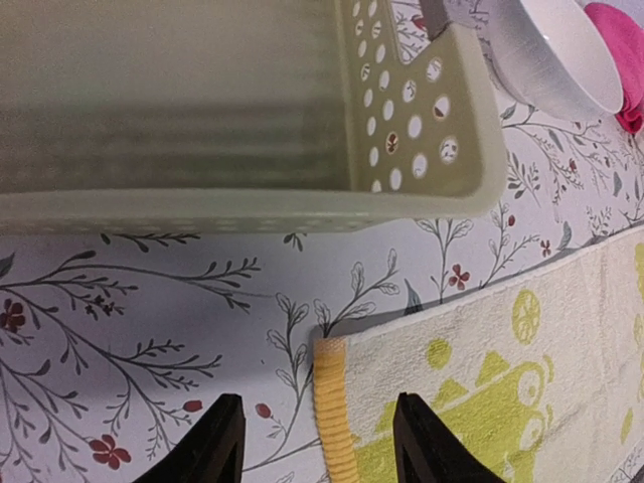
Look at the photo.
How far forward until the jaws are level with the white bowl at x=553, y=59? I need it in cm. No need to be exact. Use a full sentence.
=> The axial distance from the jaws to the white bowl at x=553, y=59 is 11 centimetres.
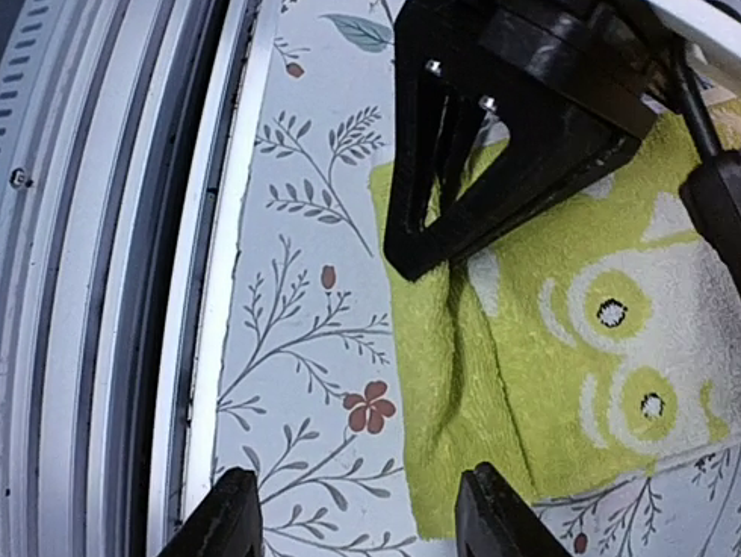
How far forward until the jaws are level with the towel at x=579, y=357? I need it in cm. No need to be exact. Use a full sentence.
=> The axial distance from the jaws to the towel at x=579, y=357 is 6 centimetres.
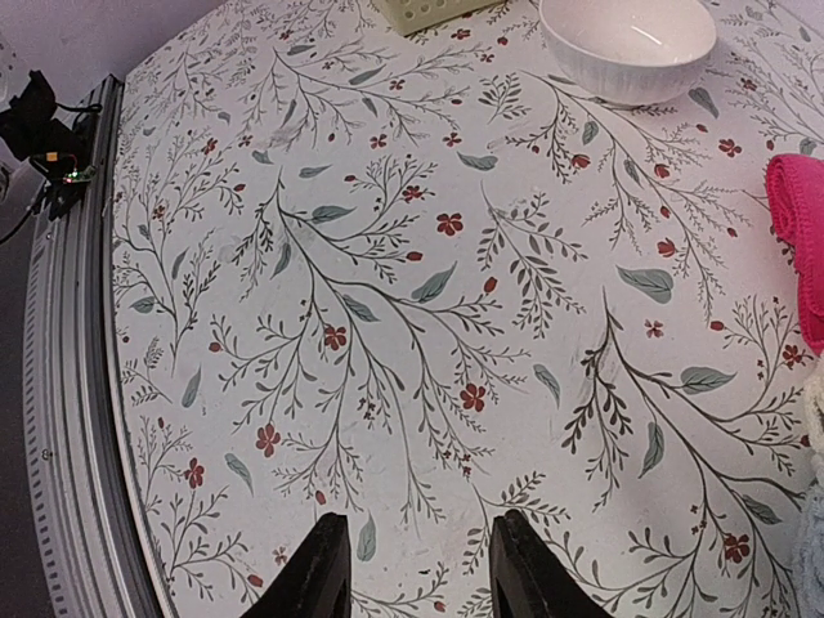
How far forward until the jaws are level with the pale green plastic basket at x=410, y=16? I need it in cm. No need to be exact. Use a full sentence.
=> The axial distance from the jaws to the pale green plastic basket at x=410, y=16 is 33 centimetres.
